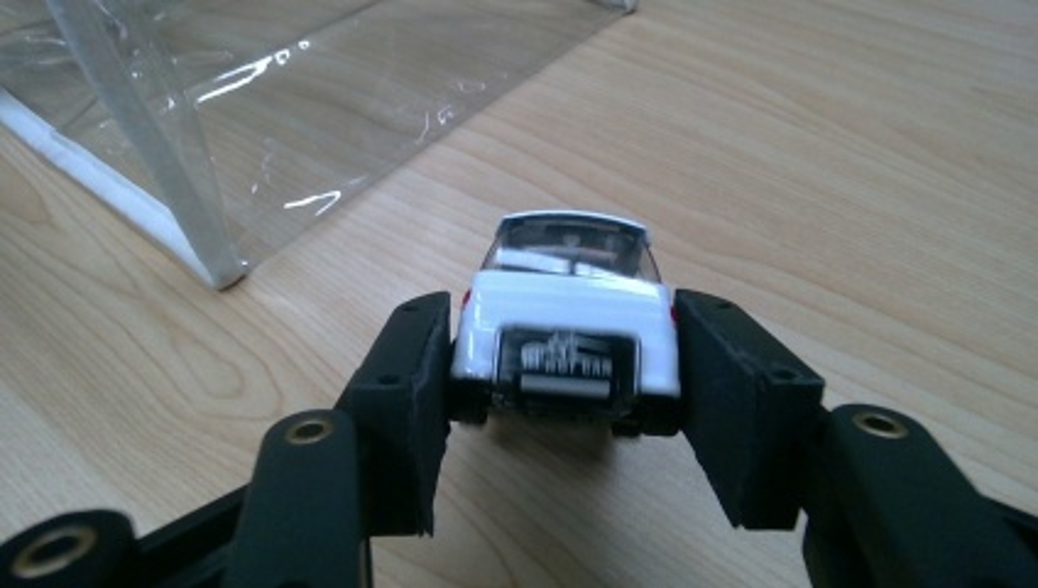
The distance from the camera to the car at <566, 331> is 0.088 m.
In reality, the car at <566, 331> is 0.038 m wide.
